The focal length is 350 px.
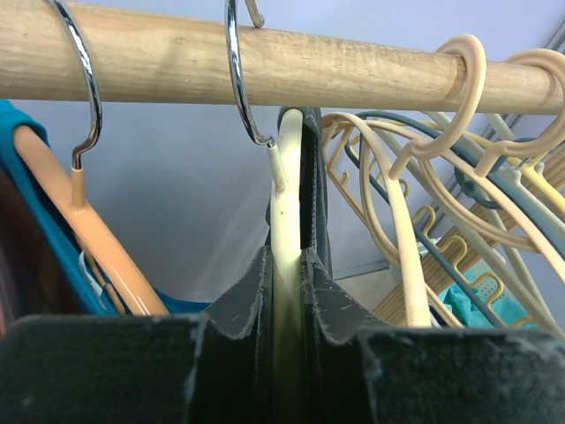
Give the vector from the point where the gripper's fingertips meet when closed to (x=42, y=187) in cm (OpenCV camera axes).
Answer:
(-10.8, -3.0, 0.1)

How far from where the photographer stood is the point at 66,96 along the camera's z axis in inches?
4.04

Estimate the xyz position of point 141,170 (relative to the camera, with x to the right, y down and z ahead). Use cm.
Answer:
(-19.5, -5.7, 46.1)

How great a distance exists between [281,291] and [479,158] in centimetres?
20.6

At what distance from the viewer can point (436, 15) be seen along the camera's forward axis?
1.469 ft

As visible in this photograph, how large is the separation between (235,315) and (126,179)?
0.437 metres

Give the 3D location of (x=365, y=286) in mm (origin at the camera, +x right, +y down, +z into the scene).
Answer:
(184, 173, 804)

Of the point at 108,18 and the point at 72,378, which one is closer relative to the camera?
the point at 72,378

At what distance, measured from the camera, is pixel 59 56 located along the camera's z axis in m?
0.095

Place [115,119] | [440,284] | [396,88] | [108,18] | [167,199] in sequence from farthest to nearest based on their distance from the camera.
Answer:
1. [167,199]
2. [440,284]
3. [115,119]
4. [396,88]
5. [108,18]

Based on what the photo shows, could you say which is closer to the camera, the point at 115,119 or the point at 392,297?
the point at 115,119

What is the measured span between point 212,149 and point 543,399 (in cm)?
48.1

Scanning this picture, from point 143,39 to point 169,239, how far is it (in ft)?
1.629

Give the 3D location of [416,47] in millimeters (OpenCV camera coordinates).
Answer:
(178, -227, 471)

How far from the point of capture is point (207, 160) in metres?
0.490

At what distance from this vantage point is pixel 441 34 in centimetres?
47.2

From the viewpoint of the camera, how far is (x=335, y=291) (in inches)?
3.83

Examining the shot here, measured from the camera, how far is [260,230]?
0.636 m

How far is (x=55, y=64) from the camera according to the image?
3.74 inches

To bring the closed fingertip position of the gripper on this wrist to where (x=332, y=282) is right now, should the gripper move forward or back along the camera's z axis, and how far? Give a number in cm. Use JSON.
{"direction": "back", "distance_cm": 4.5}

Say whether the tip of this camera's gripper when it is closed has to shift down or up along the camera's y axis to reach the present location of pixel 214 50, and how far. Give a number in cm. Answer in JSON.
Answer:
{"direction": "up", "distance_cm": 7.2}

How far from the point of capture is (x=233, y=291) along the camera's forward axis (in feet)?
0.318

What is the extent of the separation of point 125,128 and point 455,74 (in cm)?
37.2

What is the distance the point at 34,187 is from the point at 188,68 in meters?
0.105

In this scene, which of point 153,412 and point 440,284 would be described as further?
point 440,284

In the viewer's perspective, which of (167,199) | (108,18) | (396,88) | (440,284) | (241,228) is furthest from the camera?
(241,228)

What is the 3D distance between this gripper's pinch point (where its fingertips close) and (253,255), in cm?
53.8
